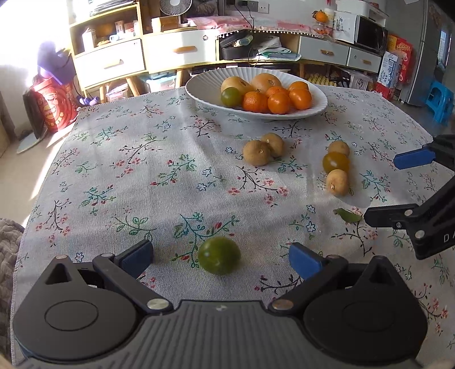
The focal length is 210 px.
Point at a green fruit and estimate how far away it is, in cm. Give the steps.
Position in the image: (218, 255)
Edges: (198, 248), (239, 262)
Size in pixels = sqrt((239 - 198)^2 + (262 - 248)^2) = 43 px
Physical size ≈ 2.7 cm
Distance from the camera = focal length * physical size / size in pixels = 210 * 2.7 / 43 = 13.2 cm
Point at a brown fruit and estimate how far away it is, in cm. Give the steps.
Position in the image: (256, 151)
Edges: (242, 153), (270, 153)
Size in pixels = 270 - 242 = 28 px
Physical size ≈ 2.7 cm
Distance from the camera = focal length * physical size / size in pixels = 210 * 2.7 / 28 = 20.2 cm
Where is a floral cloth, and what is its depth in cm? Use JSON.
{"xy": [153, 167], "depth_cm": 20.7}
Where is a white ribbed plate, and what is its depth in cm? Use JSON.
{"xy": [202, 87], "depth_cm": 29.3}
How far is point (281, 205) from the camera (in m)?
0.174
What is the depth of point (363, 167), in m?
0.205
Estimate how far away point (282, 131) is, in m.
0.261
